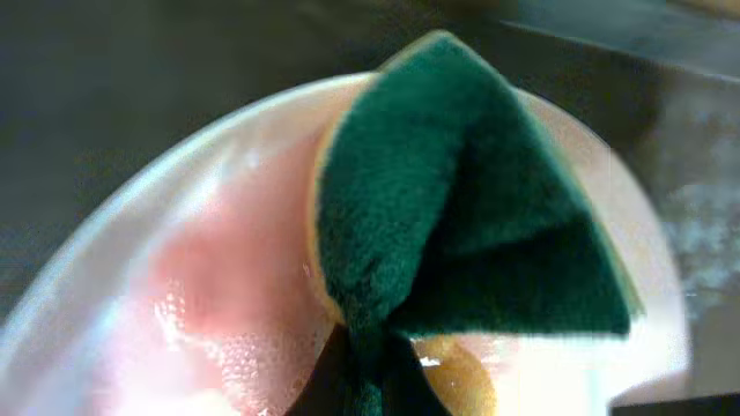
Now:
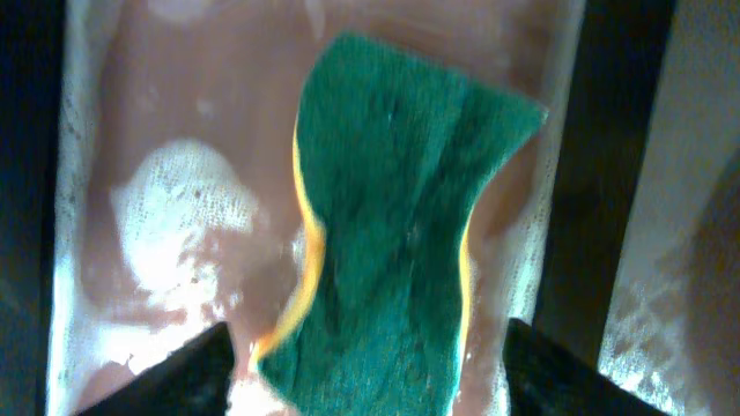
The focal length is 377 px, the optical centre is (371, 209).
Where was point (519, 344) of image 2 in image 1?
on the gripper
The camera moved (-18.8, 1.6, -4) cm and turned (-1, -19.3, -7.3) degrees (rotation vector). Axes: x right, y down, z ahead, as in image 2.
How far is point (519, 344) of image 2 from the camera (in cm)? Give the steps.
Same point in image 1: it moves with the camera, so can't triangulate
Estimated depth ≈ 8.5 cm
